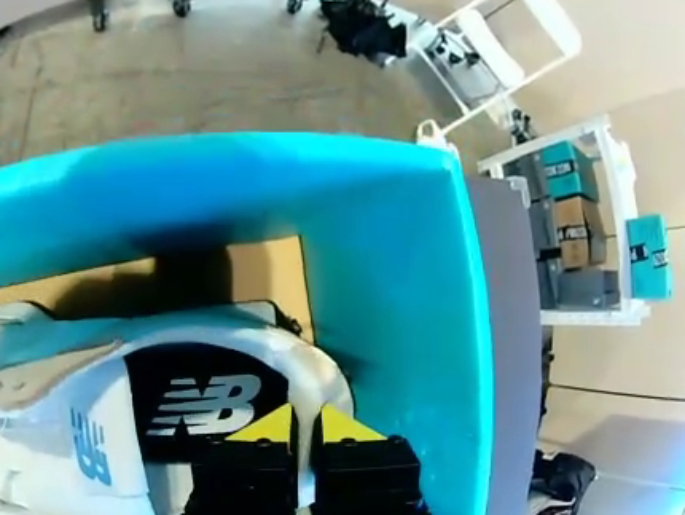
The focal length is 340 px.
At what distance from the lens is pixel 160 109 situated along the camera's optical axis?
2.840ft

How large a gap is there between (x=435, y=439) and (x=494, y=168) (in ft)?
5.44

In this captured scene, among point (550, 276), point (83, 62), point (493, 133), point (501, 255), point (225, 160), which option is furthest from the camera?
point (493, 133)

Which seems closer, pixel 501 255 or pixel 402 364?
pixel 402 364

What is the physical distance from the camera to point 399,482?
0.230 feet

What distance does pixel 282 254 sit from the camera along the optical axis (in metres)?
0.21

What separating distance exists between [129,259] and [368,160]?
0.15 m

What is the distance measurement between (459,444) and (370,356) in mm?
65

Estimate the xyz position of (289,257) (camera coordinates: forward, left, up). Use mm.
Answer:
(215, 34, 0)

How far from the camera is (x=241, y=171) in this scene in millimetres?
82

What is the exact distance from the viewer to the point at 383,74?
1346 mm

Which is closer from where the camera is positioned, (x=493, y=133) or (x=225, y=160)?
(x=225, y=160)

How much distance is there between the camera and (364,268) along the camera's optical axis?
15.8cm

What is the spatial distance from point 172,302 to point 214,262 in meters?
0.04

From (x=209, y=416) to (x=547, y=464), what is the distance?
4.920ft

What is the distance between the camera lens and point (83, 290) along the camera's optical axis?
15.1cm

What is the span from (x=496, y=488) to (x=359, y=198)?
410 mm

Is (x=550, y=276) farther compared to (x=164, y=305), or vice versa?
(x=550, y=276)

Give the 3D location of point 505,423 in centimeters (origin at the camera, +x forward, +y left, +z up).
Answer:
(33.6, -20.3, -19.3)

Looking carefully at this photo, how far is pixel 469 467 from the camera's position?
10.8cm

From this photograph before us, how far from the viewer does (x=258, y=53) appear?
3.475 ft

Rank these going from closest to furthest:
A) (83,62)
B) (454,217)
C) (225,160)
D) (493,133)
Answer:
1. (225,160)
2. (454,217)
3. (83,62)
4. (493,133)

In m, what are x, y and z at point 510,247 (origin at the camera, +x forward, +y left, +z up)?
(0.361, -0.199, 0.014)
